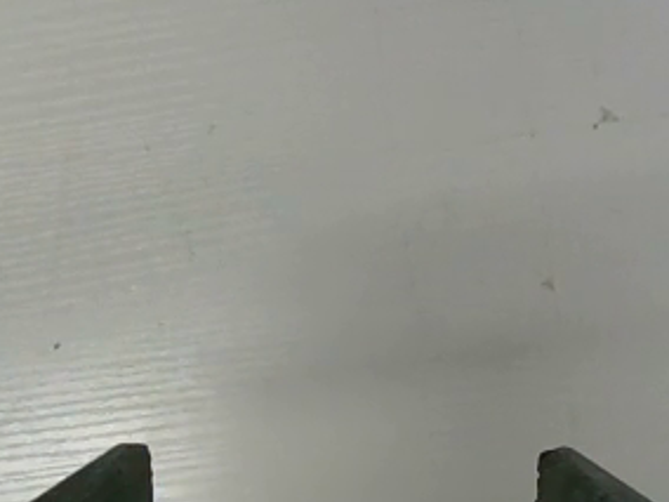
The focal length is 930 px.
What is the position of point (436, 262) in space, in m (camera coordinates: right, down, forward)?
(0.034, 0.004, 0.311)

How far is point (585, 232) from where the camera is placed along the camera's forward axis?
1.030 ft

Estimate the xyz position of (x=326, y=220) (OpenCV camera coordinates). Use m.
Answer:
(-0.003, -0.010, 0.312)

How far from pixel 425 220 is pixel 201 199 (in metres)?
0.07

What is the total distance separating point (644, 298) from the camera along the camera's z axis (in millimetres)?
311

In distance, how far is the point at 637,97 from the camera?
1.051ft

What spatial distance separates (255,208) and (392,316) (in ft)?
0.19

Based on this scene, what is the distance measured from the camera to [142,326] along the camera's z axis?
0.31m

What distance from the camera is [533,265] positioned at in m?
0.31

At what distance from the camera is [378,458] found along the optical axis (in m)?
0.30

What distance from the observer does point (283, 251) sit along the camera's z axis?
1.019 feet

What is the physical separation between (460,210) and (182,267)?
9.5 cm

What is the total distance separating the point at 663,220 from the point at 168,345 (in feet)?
0.56

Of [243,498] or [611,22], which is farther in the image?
[611,22]

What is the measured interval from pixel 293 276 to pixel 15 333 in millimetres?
94

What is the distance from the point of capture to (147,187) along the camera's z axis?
0.31 meters

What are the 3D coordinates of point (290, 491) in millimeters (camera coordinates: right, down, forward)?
(-15, 80, 300)

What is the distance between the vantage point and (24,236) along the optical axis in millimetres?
310

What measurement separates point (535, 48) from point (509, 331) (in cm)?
9.7
